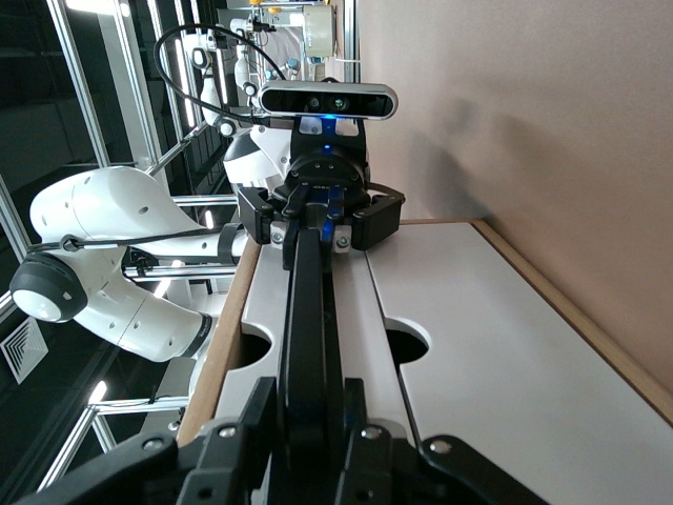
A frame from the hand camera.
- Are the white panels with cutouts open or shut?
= Shut
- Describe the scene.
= A black gripper reaches toward white panels with rounded cutouts and wood-coloured edges, and another robot arm with a camera and black gripper faces it. The facing arm is white with dark joints. Metal framing, bright lights and dark areas are on the left, with a plain beige surface on the right.
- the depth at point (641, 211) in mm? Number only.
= 183
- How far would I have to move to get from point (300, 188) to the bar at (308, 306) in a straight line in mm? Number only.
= 136
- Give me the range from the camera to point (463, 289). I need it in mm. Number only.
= 245
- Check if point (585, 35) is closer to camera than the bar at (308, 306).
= no
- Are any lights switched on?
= Yes, several are lit
